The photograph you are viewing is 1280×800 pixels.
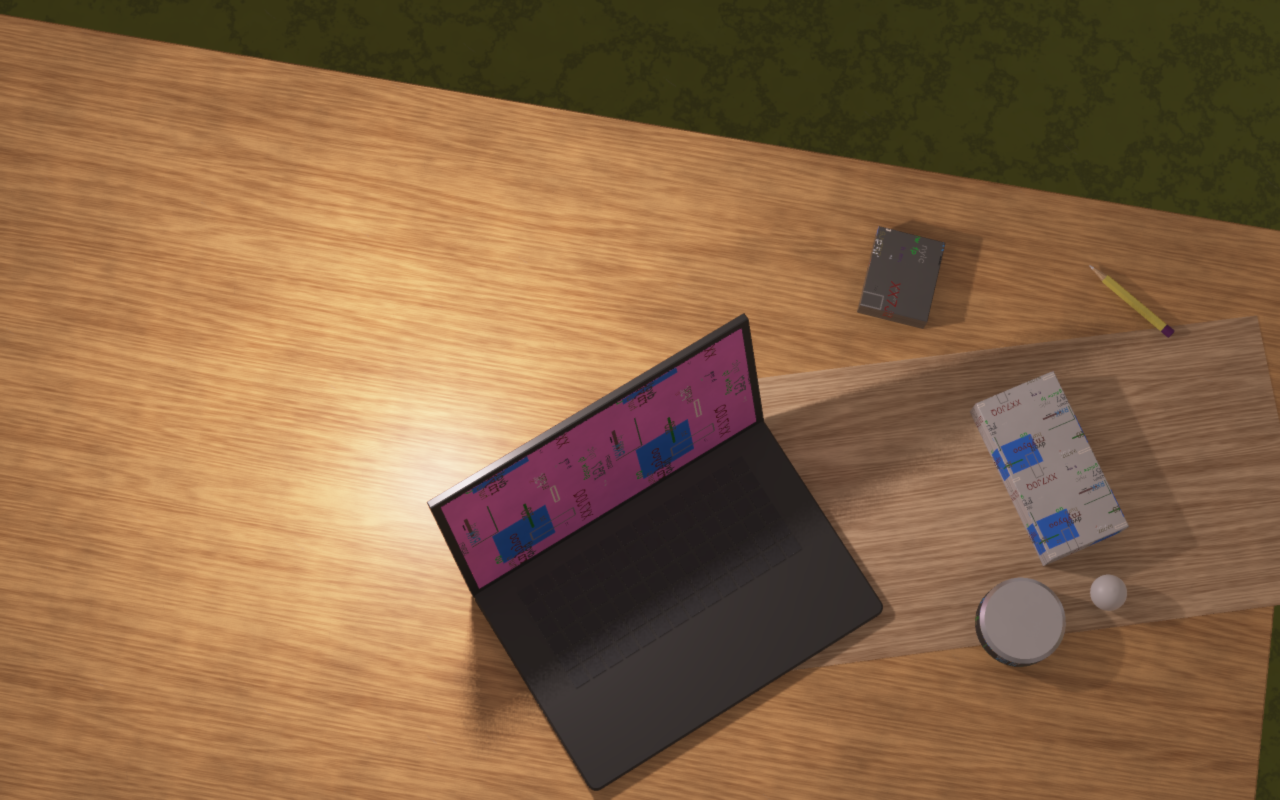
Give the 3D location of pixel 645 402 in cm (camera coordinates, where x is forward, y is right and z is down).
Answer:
(206.1, 0.5, 0.2)

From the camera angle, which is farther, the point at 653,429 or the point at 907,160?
the point at 907,160

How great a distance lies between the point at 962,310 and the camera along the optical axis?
7.467 ft

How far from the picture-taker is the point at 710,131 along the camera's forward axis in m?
2.987

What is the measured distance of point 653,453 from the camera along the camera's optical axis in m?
2.150

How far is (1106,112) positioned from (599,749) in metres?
1.319

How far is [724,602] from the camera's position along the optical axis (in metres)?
2.183

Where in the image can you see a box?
(1048, 468)

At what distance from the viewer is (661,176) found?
2.300 metres

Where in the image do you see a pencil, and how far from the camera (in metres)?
[1134,303], 2.273 metres

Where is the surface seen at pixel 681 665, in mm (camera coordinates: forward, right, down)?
(2167, 41, 260)

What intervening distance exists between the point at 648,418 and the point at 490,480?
172mm

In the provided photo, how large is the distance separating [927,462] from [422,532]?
51.3 centimetres

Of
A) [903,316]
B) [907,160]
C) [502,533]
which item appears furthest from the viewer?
[907,160]

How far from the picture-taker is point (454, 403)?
2.236 meters

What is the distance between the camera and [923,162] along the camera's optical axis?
9.798ft

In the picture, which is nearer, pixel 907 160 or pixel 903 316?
pixel 903 316

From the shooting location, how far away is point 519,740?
2.158m

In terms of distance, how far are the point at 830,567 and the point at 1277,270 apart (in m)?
0.570
